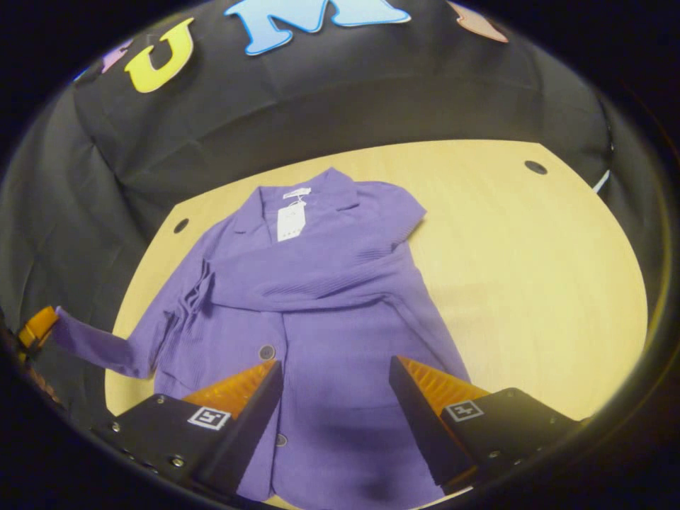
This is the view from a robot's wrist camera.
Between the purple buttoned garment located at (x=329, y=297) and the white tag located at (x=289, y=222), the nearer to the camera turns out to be the purple buttoned garment.
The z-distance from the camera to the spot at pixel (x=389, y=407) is 16.3 cm.
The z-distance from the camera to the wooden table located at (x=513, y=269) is 22.2 cm.
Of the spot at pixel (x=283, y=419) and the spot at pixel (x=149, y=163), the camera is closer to the spot at pixel (x=283, y=419).
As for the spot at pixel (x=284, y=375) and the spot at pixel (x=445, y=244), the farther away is the spot at pixel (x=445, y=244).
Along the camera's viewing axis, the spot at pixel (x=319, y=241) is 30.0 cm out.
